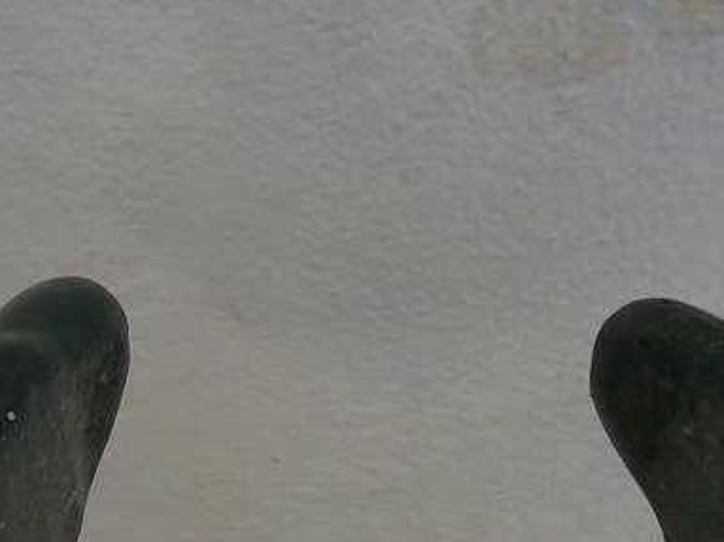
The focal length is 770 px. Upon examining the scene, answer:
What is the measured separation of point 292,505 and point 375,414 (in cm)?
4.8

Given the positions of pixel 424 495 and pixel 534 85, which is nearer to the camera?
pixel 534 85

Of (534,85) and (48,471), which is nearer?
(48,471)

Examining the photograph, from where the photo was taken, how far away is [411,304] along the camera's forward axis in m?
0.22

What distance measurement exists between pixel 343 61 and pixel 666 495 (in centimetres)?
13.0

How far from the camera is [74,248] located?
21.4cm

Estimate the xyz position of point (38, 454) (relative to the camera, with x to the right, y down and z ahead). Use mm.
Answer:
(-30, 17, 70)

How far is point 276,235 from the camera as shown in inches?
8.32

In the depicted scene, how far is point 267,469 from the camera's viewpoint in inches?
9.97

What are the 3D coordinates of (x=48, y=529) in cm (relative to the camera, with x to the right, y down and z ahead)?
(-3.1, 2.6, 7.4)

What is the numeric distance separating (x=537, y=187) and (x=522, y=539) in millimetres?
129

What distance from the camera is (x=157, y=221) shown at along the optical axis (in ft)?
0.69

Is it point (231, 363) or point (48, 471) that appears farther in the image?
point (231, 363)

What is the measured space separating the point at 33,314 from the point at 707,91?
6.57 inches

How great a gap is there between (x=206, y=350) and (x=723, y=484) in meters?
0.17

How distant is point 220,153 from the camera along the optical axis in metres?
0.20

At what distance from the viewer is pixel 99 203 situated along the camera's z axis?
207 mm

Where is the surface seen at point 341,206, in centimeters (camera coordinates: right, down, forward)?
(-0.6, -1.7, 20.7)

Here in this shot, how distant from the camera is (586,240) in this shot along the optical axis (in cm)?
21.0

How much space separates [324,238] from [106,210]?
2.38 inches

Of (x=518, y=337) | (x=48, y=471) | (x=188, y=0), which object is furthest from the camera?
(x=518, y=337)

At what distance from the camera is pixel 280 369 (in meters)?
0.23

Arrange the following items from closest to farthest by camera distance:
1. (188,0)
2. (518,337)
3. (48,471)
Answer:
(48,471), (188,0), (518,337)
